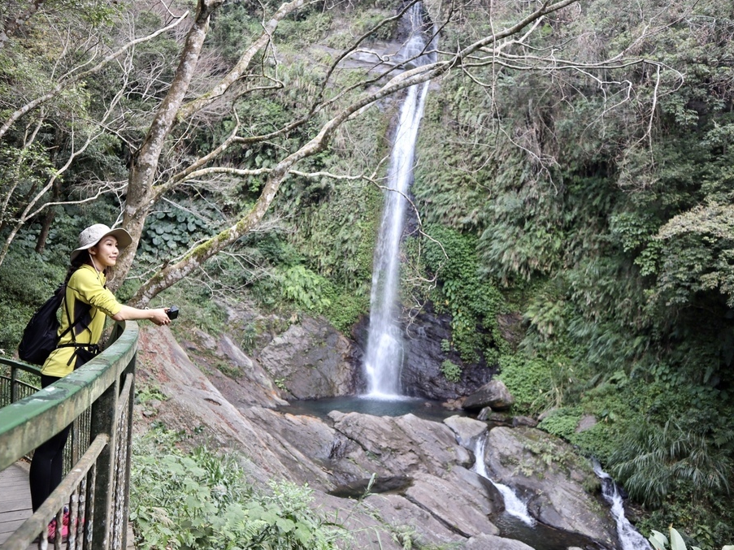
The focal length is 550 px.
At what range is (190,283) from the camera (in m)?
14.7

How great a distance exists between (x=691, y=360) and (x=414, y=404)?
6.14 metres

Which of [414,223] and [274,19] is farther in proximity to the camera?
[414,223]

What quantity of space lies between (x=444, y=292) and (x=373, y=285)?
7.08 feet

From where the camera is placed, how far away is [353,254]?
16.4 m

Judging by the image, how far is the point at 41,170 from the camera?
850cm

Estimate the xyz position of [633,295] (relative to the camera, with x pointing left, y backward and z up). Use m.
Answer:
(-5.62, -11.71, -0.43)

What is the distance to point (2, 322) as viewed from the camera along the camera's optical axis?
31.6ft

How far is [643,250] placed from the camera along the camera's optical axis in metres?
11.0

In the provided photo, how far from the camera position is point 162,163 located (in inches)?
519

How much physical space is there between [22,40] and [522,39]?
798 centimetres

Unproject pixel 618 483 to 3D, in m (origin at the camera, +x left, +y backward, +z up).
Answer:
(-4.37, -9.64, -3.63)

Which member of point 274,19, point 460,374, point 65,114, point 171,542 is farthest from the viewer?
point 460,374

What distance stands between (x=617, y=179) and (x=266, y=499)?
10.3 metres

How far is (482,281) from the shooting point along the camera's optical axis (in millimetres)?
14797

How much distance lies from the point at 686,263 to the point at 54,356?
9382 mm

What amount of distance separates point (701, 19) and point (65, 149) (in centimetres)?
1280

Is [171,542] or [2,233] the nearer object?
[171,542]

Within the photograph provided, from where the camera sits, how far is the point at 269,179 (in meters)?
6.16

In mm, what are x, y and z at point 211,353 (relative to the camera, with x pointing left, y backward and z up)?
(3701, -13008, -1877)

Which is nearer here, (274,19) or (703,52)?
(274,19)

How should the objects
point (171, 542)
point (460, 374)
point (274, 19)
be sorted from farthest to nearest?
1. point (460, 374)
2. point (274, 19)
3. point (171, 542)

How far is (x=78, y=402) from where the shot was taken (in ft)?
3.80
